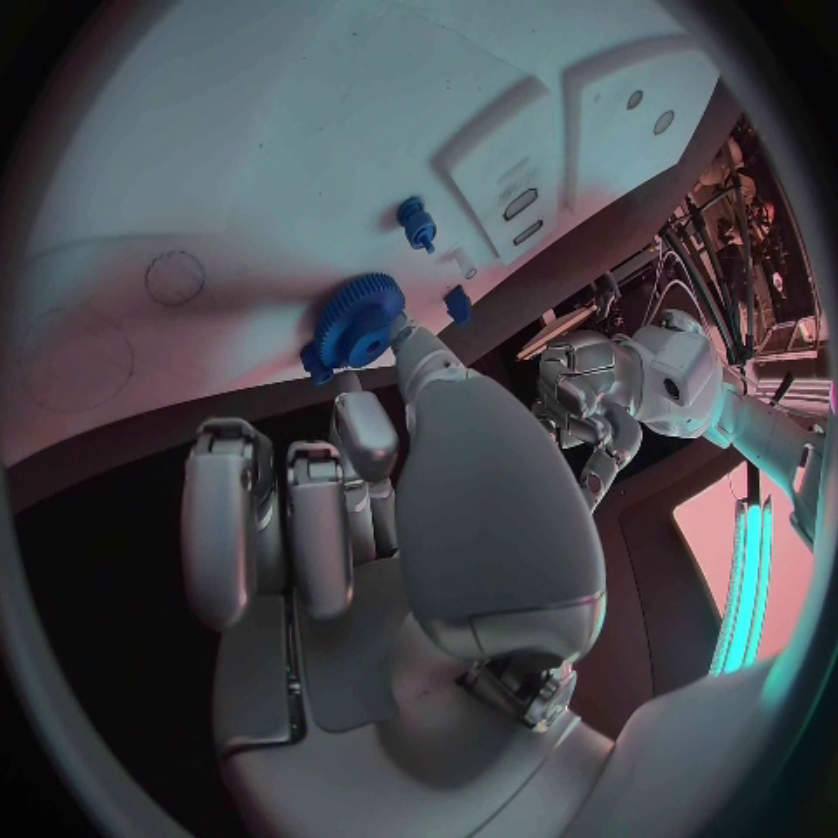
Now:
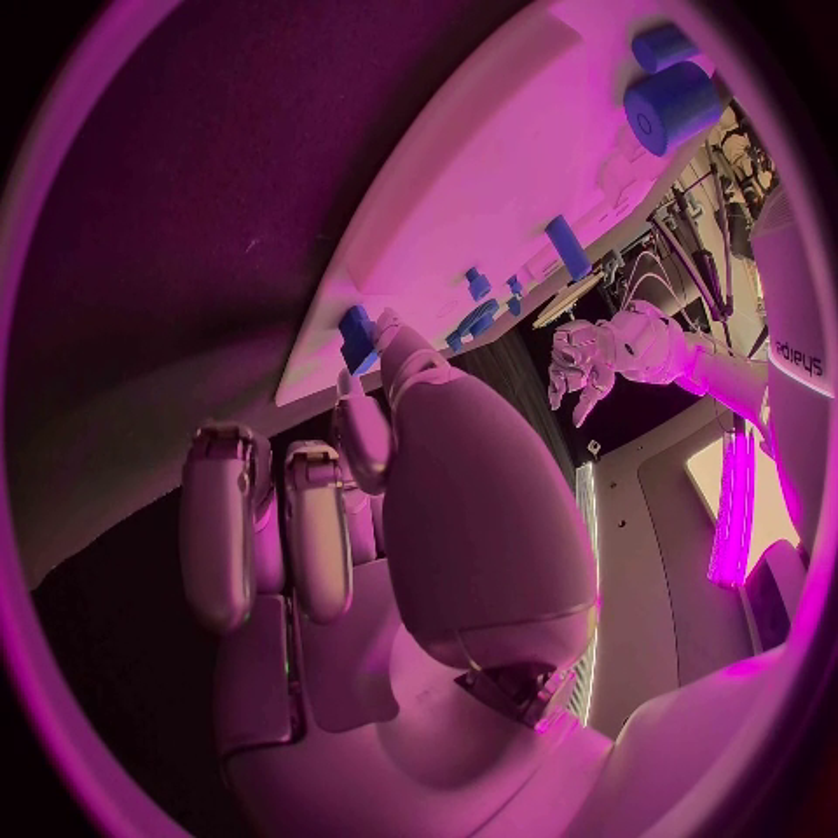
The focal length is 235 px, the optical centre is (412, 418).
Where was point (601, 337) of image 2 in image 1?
[621, 363]
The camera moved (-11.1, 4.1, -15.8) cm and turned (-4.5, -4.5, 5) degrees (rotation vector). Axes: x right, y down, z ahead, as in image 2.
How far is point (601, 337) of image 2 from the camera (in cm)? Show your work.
In image 1: (621, 363)
Lens distortion: too large to triangulate
Depth ≈ 28.5 cm
